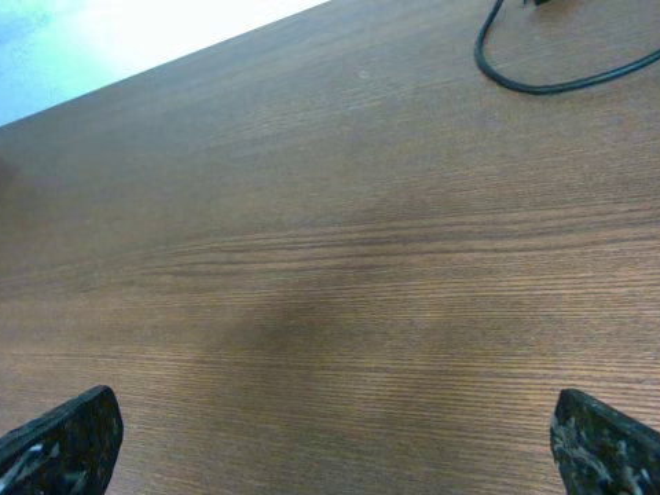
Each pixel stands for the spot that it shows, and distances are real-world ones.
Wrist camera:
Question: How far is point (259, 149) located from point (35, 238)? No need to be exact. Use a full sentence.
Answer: Point (35, 238) lies at a distance from point (259, 149) of about 307 millimetres.

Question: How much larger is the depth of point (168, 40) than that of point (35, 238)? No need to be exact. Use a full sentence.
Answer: The depth offset of point (168, 40) relative to point (35, 238) is 148 millimetres.

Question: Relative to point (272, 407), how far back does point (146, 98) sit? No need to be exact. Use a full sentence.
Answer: With point (272, 407) set to zero depth, point (146, 98) sits at 391 millimetres.

